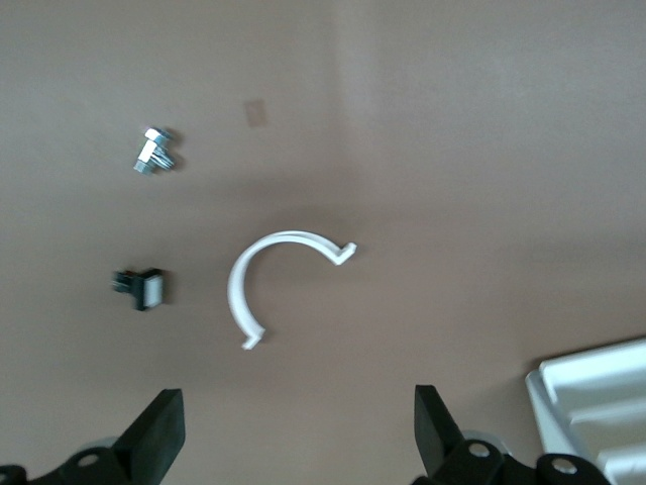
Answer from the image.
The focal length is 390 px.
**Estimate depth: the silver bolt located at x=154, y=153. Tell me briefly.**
Its depth is about 45.8cm.

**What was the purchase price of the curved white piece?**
The purchase price cannot be determined from the photo.

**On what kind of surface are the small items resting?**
They are resting on a plain, smooth, brownish-beige surface.

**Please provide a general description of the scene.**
A curved white piece lies near the centre, with a shiny metal fitting and a small black part with a pale square face to its left. Two black gripper fingers extend into view from the bottom edge. Part of a white tray or container is visible at the lower right.

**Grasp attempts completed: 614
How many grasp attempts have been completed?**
614 grasp attempts

